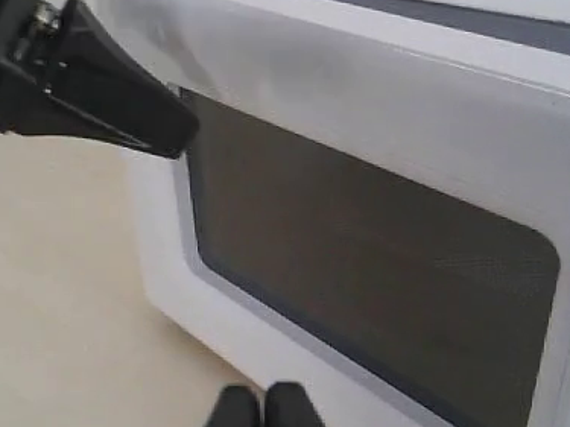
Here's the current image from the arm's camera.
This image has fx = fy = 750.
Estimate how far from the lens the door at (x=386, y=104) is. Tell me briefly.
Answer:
From the lens, the door at (x=386, y=104) is about 309 mm away.
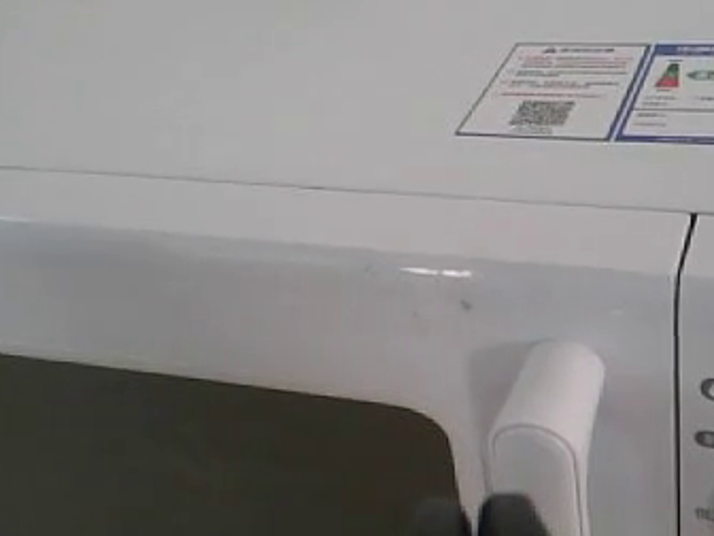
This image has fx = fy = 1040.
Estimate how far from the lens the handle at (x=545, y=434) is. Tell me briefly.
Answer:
From the lens, the handle at (x=545, y=434) is about 228 mm away.
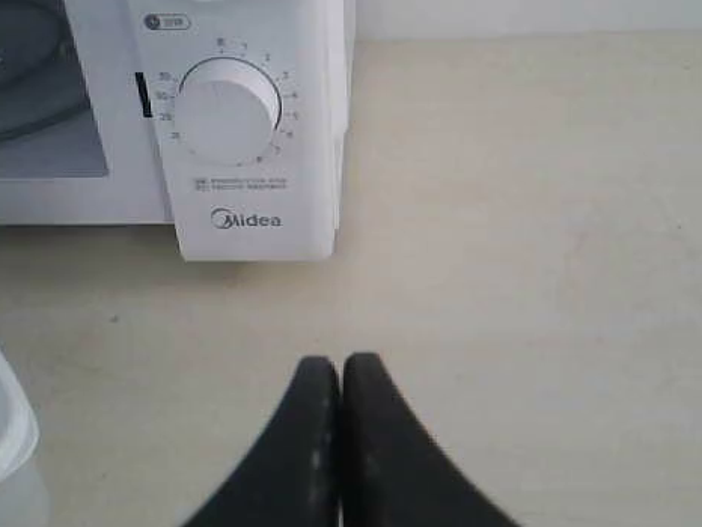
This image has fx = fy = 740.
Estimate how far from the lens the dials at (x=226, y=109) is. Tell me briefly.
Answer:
From the lens, the dials at (x=226, y=109) is about 322 mm away.
